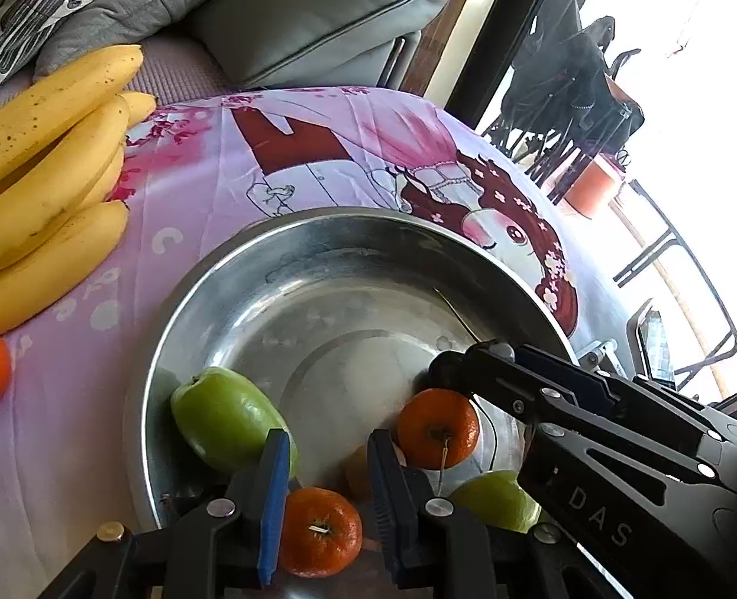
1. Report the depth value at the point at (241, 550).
It's 0.058 metres away.
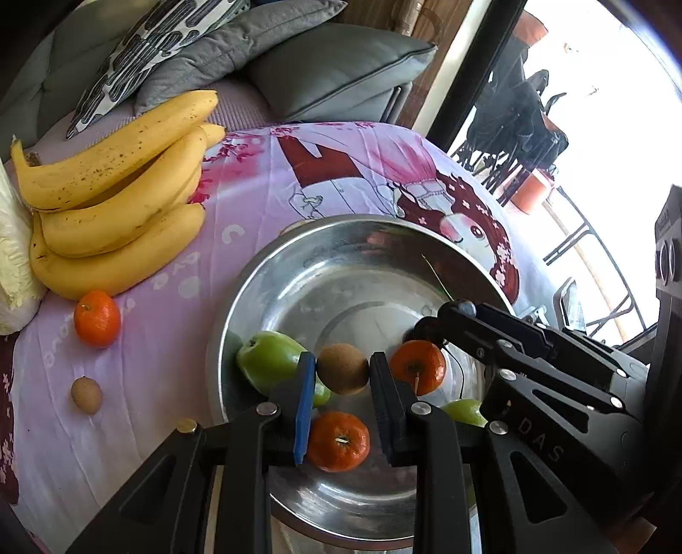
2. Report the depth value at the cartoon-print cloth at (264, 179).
It's 0.245 metres away.
